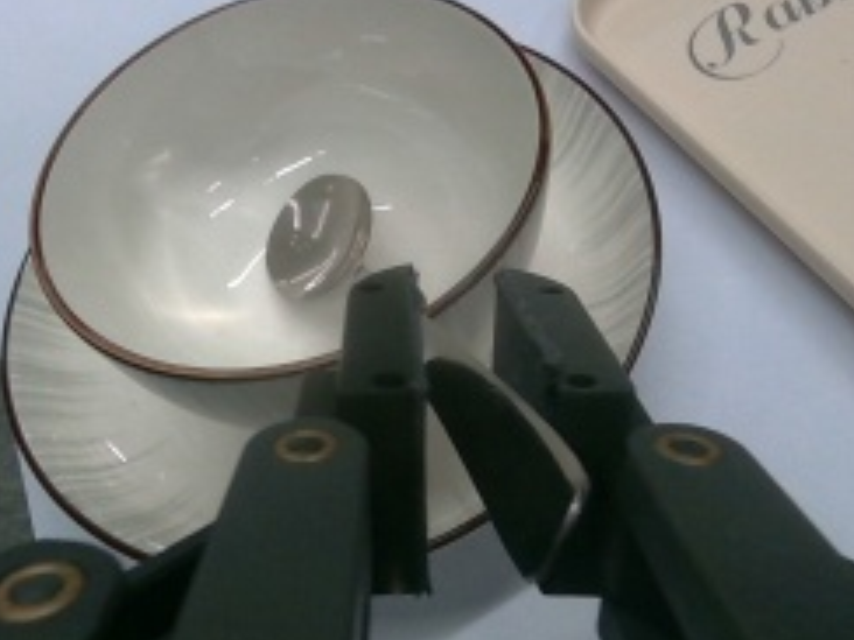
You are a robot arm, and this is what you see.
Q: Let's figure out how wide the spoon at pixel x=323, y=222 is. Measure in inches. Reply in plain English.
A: 1.1 in wide.
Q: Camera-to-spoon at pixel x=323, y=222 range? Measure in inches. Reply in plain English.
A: 8.2 in.
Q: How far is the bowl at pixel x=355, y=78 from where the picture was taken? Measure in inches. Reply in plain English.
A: It's 7.9 in away.
